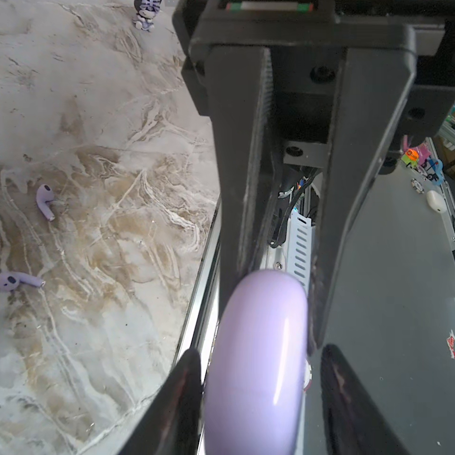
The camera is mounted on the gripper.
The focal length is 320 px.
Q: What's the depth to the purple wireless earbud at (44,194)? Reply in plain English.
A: The distance between the lens and the purple wireless earbud at (44,194) is 12.1 inches.
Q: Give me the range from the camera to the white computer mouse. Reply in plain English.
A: The range from the camera to the white computer mouse is 29.1 inches.
